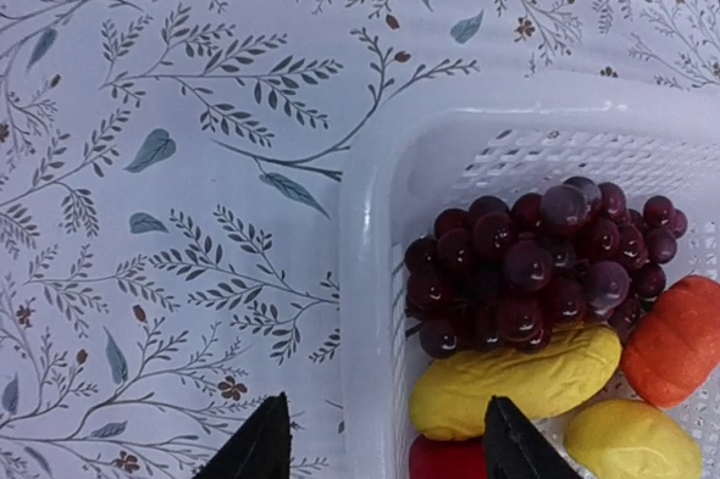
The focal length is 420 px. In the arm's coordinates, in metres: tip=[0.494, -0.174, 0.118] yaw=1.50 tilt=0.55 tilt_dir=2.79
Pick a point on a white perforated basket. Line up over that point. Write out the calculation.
White perforated basket: at (505, 139)
Spot straight below the gripper: (380, 398)
Gap right in the image ≈ 0.045 m
Gap up in the image ≈ 0.077 m
Image right, in the arm's axes = (cos(yaw), sin(yaw)) = (cos(1.50), sin(1.50)) = (0.071, 0.997)
Image up, in the arm's axes = (-sin(yaw), cos(yaw)) = (-0.997, 0.071)
Move = gap right × image right + gap up × image up = 0.045 × (0.071, 0.997) + 0.077 × (-0.997, 0.071) = (-0.074, 0.050) m
Goal = tip + move = (0.494, -0.174) + (-0.074, 0.050) = (0.420, -0.124) m
Distance to move = √((-0.074)² + 0.050²) = 0.089 m
Lined up before the move (within 0.02 m)? 0.089 ≥ 0.02, so no
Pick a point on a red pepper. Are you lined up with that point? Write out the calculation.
Red pepper: at (448, 474)
Spot straight below the gripper: (380, 398)
Gap right in the image ≈ 0.034 m
Gap up in the image ≈ -0.055 m
Image right, in the arm's axes = (cos(yaw), sin(yaw)) = (cos(1.50), sin(1.50)) = (0.071, 0.997)
Image up, in the arm's axes = (-sin(yaw), cos(yaw)) = (-0.997, 0.071)
Move = gap right × image right + gap up × image up = 0.034 × (0.071, 0.997) + (-0.055) × (-0.997, 0.071) = (0.057, 0.030) m
Goal = tip + move = (0.494, -0.174) + (0.057, 0.030) = (0.551, -0.144) m
Distance to move = √(0.057² + 0.030²) = 0.064 m
Lined up (within 0.02 m)? 0.064 ≥ 0.02, so no
